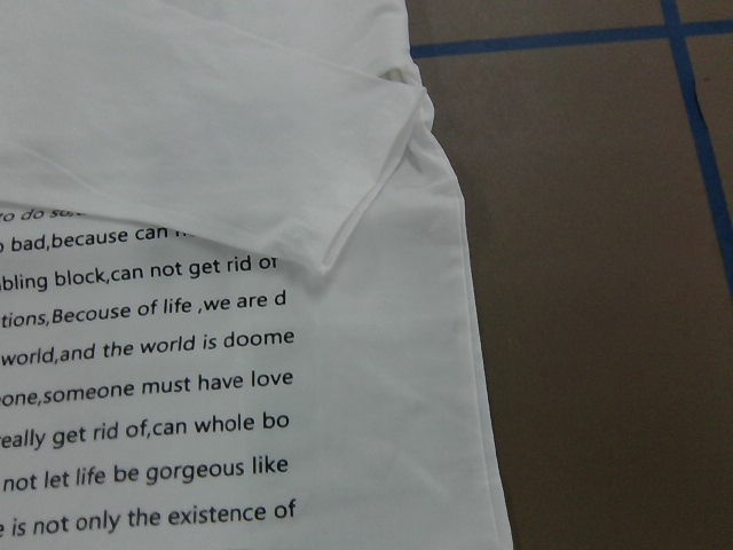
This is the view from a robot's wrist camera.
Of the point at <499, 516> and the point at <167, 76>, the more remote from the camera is the point at <167, 76>.
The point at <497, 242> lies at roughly 12.0 in from the camera.
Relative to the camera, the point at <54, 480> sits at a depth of 10.9 in.
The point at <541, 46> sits 13.3 in from the camera.
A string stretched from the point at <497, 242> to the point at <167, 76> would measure 9.2 in.
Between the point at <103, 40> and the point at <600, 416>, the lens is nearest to the point at <600, 416>.
